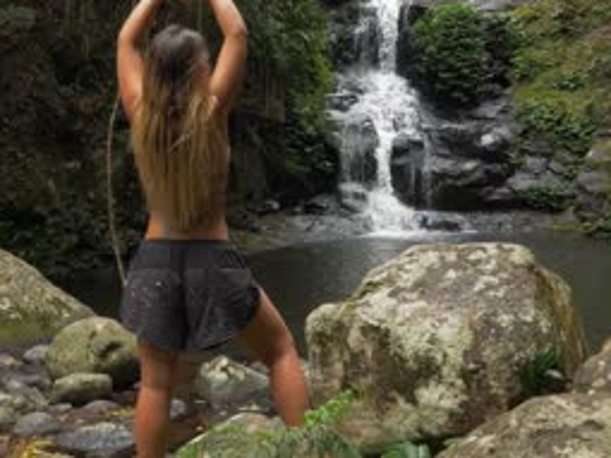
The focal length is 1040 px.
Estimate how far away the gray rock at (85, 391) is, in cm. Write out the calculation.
Endpoints: (49, 392), (112, 386)
True size ≈ 38.5 cm
Size in pixels = sqrt((112 - 49)^2 + (392 - 386)^2) = 63 px
Distance = focal length * true size / size in pixels = 1040 * 38.5 / 63 = 635.6 cm
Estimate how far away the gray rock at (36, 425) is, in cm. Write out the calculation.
Endpoints: (12, 428), (61, 423)
True size ≈ 27.5 cm
Size in pixels = sqrt((61 - 12)^2 + (428 - 423)^2) = 49 px
Distance = focal length * true size / size in pixels = 1040 * 27.5 / 49 = 583.7 cm
